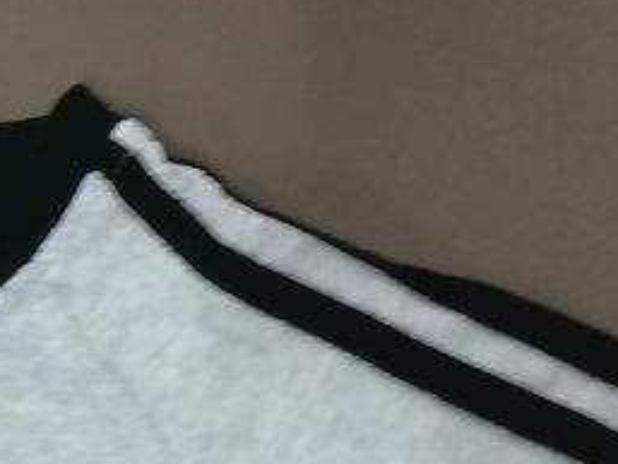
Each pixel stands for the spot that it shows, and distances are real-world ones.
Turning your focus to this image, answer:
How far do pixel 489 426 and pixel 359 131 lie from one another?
86 millimetres

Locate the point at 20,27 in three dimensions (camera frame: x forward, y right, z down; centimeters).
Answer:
(33.8, -8.4, -6.0)

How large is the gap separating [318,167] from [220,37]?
0.05m

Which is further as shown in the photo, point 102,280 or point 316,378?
point 102,280

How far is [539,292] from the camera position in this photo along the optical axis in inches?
10.47

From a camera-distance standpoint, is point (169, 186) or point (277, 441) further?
point (169, 186)

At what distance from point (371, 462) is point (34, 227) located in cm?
11.6

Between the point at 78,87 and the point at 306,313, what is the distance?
93 millimetres

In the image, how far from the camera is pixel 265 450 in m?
0.28

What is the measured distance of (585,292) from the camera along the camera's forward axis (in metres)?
0.26

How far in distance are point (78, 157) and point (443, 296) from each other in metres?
0.11

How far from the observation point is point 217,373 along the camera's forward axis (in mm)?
286

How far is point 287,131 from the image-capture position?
0.985 feet

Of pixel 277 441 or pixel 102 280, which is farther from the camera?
pixel 102 280

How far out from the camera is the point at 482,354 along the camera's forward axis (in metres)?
0.26

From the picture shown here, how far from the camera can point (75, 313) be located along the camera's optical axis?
305mm

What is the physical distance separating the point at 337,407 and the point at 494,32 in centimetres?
10.5

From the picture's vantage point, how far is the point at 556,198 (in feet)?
0.89

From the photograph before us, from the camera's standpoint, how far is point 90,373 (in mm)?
299

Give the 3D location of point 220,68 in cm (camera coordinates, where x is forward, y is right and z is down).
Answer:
(31.3, -2.4, -4.5)

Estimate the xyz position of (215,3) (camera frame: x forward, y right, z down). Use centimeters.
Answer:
(31.8, -2.6, -6.4)
